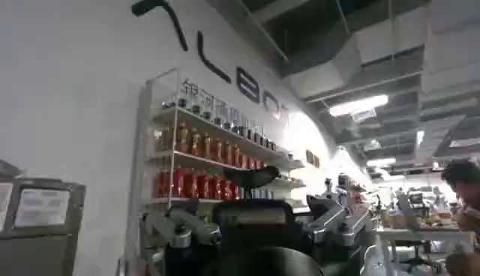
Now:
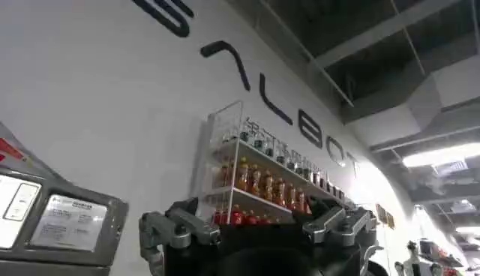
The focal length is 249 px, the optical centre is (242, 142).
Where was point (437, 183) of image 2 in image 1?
[355, 128]
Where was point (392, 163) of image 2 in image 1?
[321, 112]
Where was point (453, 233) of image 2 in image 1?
[365, 166]
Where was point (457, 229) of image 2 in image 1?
[367, 163]
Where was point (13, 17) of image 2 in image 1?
out of view
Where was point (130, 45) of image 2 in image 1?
out of view
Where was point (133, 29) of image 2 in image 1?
out of view
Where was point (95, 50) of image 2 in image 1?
out of view
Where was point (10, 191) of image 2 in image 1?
out of view
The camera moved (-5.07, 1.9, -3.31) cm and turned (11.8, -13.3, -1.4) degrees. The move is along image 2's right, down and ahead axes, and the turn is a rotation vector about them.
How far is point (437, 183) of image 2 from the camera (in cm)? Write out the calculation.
In image 1: (355, 128)
Lens distortion: small
Without the rotation = (355, 128) rotated by (-11.8, 13.3, 1.4) degrees = (436, 186)
Shift in y = 186 - 183 = 3 px, too small to triangulate
Depth by eye ≈ 328.4 cm
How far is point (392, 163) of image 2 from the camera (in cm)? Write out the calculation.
In image 1: (321, 112)
Lens distortion: small
Without the rotation = (321, 112) rotated by (-11.8, 13.3, 1.4) degrees = (391, 166)
Shift in y = 166 - 163 = 3 px, too small to triangulate
Depth by eye ≈ 330.6 cm
